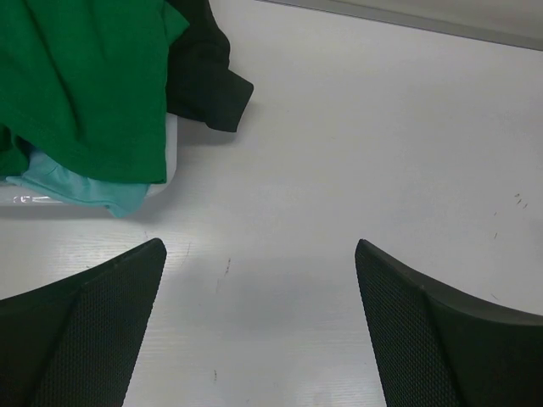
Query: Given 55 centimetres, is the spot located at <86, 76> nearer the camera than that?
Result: Yes
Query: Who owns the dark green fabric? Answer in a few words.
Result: Can't tell from the photo.
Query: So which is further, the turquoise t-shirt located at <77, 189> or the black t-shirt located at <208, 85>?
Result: The black t-shirt
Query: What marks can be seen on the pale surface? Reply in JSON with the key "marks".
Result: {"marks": "a few small dark scuffs or scratches"}
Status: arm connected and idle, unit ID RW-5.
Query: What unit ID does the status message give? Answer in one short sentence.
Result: The unit ID is RW-5.
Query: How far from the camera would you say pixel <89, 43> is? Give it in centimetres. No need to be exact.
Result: 27 centimetres
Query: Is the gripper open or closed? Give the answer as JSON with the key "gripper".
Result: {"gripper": "open"}
